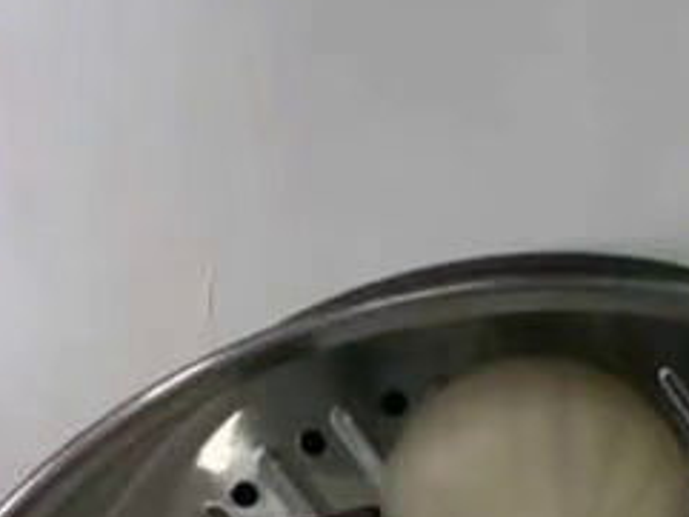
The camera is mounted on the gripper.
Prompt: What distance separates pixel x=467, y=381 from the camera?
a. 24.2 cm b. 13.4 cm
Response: a

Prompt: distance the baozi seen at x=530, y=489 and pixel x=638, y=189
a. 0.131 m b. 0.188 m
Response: b

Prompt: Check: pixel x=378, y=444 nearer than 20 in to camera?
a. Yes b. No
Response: a

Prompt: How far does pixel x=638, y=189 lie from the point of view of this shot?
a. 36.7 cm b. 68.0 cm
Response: a

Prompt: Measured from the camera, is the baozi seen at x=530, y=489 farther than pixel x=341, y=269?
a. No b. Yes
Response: a

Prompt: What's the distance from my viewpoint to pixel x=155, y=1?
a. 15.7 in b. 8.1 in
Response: a

